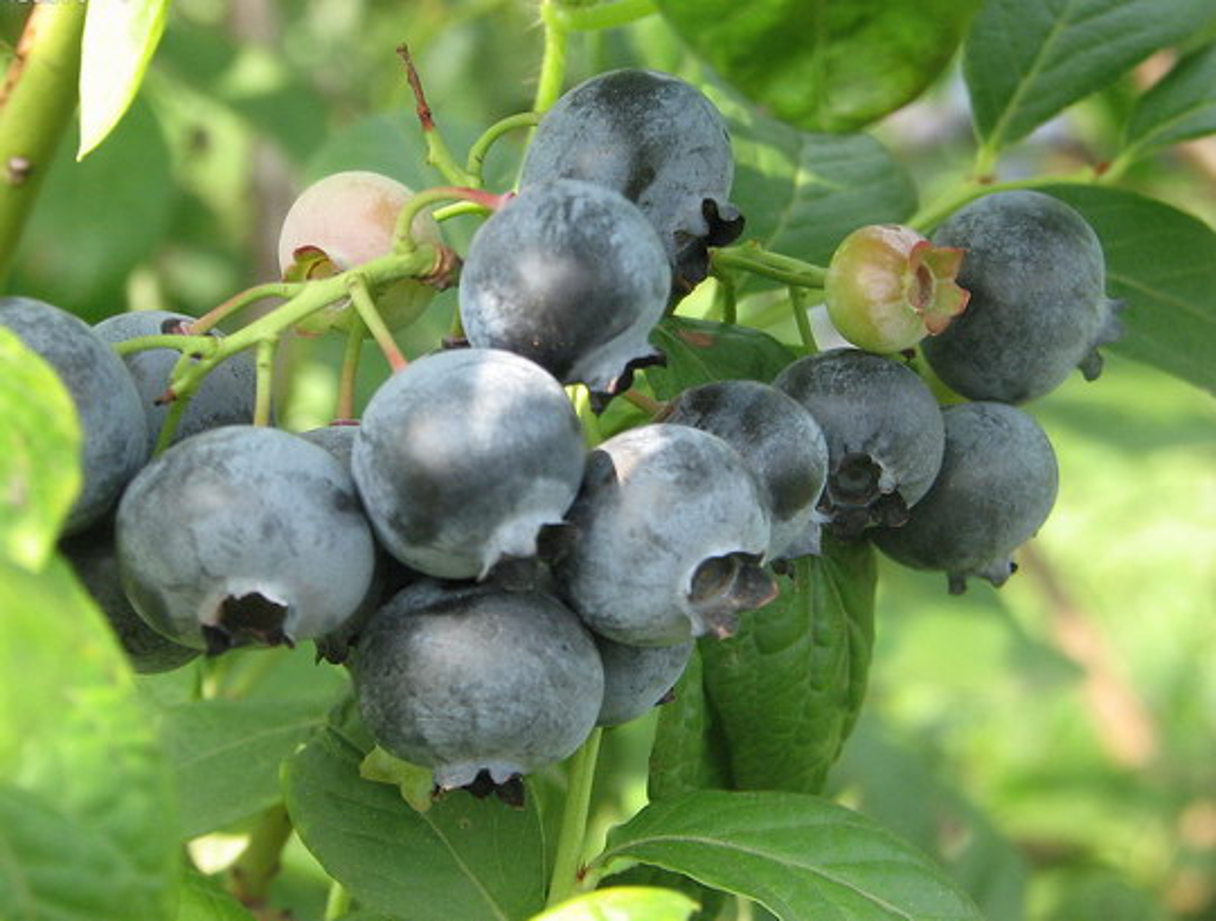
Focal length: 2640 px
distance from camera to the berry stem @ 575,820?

Looks like 7 inches.

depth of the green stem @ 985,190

Close to 8 inches.

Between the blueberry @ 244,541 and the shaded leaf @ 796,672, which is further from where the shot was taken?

The shaded leaf is the more distant one.

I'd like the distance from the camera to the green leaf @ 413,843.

That's 7 inches.

